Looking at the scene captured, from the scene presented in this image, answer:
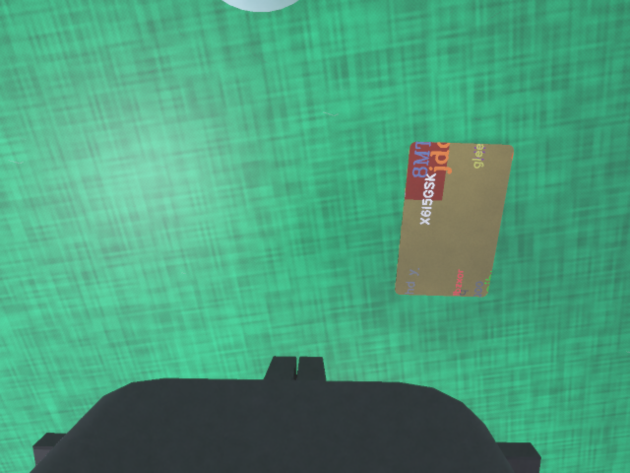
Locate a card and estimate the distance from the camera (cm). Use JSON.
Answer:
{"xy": [452, 218], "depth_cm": 20.8}

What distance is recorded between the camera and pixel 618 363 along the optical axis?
9.34 inches

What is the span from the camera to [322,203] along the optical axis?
20.6cm

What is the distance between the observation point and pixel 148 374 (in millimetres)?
237

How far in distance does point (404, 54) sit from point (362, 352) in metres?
0.166

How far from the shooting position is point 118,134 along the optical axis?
19.5 cm

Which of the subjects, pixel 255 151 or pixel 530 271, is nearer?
pixel 255 151

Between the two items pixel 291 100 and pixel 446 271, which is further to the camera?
pixel 446 271

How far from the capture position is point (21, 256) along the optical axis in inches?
8.43

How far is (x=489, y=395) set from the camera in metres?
0.244

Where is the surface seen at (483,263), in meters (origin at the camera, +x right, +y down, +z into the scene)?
(0.095, 0.015, 0.216)

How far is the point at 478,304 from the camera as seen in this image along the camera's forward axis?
225mm

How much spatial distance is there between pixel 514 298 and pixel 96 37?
0.259 metres

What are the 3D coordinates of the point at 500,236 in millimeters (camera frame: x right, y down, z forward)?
(103, 0, 213)

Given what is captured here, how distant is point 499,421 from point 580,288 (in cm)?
10.0

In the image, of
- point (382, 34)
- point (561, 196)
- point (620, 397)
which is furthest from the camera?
point (620, 397)

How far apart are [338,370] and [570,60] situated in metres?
0.207

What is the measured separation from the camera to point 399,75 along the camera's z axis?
18.8cm
